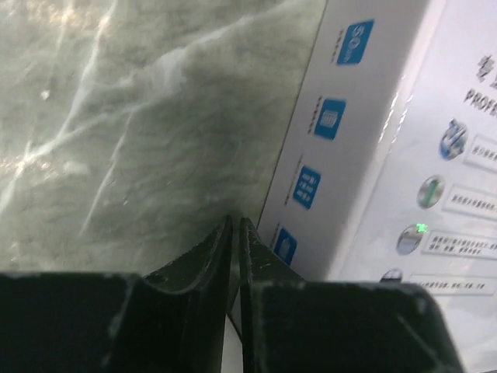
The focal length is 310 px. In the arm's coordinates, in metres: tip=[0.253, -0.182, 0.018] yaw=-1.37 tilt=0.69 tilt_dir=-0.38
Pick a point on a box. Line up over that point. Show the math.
Box: pixel (384, 190)
Going straight down, the gripper lands at: (229, 218)
Error right in the image ~ 0.033 m
Error up in the image ~ 0.030 m
Image right, in the arm's axes = (cos(yaw), sin(yaw)) = (cos(-1.37), sin(-1.37)) = (0.199, -0.980)
Image up, in the arm's axes = (-sin(yaw), cos(yaw)) = (0.980, 0.199)
Move = error right * image right + error up * image up = 0.033 * (0.199, -0.980) + 0.030 * (0.980, 0.199) = (0.036, -0.026) m
Goal = tip + move = (0.253, -0.182) + (0.036, -0.026) = (0.289, -0.208) m
Length of the move = sqrt(0.036**2 + (-0.026)**2) = 0.044 m
Lined up already (within 0.02 m)? 0.044 >= 0.02, so no
